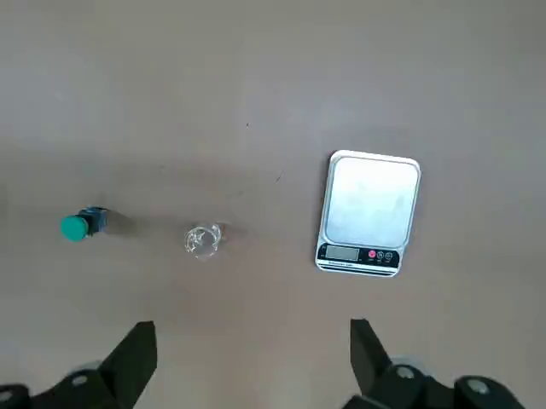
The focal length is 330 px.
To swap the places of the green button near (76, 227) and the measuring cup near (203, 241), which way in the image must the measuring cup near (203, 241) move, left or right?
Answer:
Left.
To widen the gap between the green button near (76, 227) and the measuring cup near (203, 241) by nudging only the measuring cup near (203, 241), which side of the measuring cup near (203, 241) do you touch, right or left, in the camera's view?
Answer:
Left.
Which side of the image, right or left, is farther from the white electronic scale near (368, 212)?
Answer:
Left.
